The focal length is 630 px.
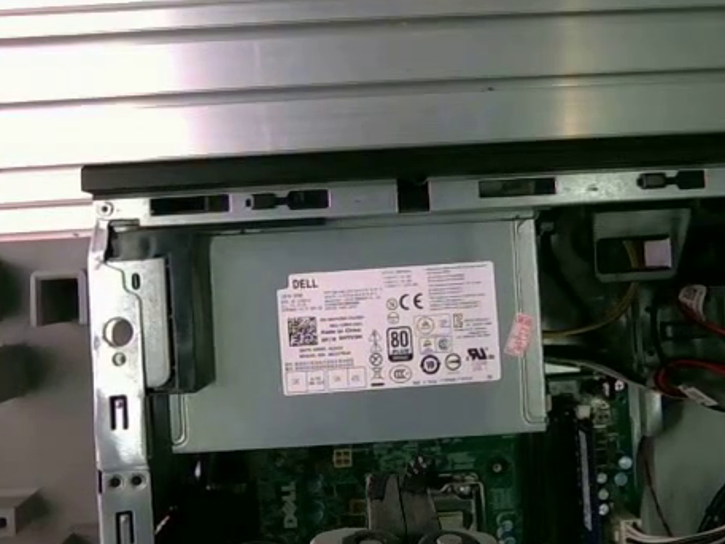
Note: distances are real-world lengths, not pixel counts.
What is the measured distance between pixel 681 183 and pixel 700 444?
0.23 metres

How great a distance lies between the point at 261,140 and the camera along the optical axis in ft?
1.25

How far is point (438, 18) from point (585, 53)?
9.5 cm

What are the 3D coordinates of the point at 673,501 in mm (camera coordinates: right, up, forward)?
(184, -136, 375)

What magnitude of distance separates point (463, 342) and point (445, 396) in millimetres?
20

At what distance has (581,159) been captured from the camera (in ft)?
0.70

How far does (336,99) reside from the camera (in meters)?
0.38

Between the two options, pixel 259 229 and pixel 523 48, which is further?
pixel 523 48

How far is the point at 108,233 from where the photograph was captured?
0.21 metres

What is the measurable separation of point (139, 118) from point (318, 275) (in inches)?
8.58

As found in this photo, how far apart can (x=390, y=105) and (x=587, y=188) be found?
0.19 metres

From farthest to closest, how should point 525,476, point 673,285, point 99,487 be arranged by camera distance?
point 525,476 > point 673,285 > point 99,487

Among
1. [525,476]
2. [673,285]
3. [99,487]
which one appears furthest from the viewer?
[525,476]

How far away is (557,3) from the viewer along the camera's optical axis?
386mm

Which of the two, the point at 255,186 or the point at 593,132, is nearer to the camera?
the point at 255,186

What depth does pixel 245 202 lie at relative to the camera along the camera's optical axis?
0.21 m

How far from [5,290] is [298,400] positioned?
9.55 inches

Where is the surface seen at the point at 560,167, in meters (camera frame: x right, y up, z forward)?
(0.068, 0.036, 0.214)

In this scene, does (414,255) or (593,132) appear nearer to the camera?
(414,255)

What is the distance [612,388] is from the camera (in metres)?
0.36

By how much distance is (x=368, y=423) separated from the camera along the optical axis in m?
0.22

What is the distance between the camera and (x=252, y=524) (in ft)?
0.99

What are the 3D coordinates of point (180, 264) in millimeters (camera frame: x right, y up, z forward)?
(-61, 3, 212)
